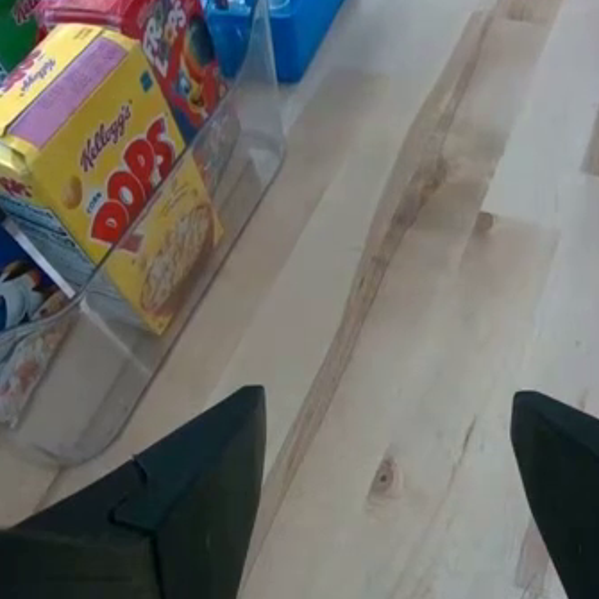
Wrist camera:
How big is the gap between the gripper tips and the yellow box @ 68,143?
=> ~16.5 cm
